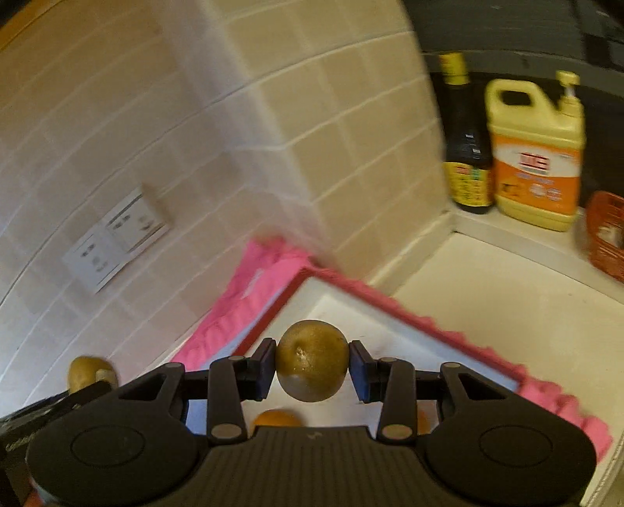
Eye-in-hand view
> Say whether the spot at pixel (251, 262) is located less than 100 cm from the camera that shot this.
Yes.
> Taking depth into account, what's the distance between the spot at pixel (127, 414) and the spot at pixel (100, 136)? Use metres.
About 0.432 m, straight-line.
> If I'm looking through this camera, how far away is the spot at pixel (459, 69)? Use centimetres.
It's about 29.4 cm away.
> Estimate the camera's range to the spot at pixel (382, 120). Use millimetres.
About 332 mm.
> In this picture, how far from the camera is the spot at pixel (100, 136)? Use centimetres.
Somewhere near 30.1 cm.
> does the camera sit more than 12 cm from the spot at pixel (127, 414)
No.
